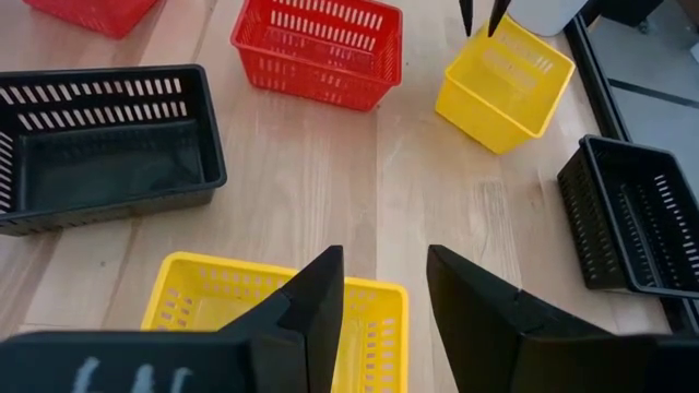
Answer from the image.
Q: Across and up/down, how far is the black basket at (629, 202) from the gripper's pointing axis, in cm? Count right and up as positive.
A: +29.4, -8.2
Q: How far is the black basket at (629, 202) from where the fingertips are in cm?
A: 40.2
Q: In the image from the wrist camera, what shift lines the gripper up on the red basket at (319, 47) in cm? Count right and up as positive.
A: -4.5, +7.6
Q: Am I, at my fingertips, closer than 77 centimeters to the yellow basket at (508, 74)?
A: Yes
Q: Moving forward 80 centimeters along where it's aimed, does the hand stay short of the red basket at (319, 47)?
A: No
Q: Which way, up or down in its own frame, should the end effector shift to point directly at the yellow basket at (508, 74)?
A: up
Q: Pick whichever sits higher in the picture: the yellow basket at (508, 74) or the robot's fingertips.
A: The yellow basket at (508, 74)
